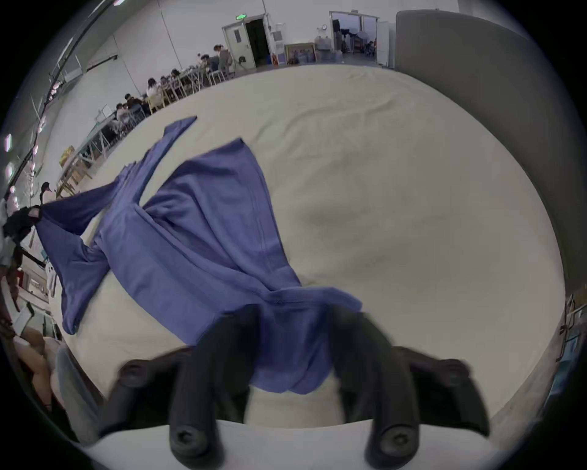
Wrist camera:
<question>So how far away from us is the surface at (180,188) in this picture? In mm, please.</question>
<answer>228 mm.</answer>
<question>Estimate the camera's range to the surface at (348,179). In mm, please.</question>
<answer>194 mm.</answer>
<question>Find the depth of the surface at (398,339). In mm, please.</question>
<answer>109 mm.</answer>
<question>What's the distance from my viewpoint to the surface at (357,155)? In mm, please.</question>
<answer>213 mm.</answer>
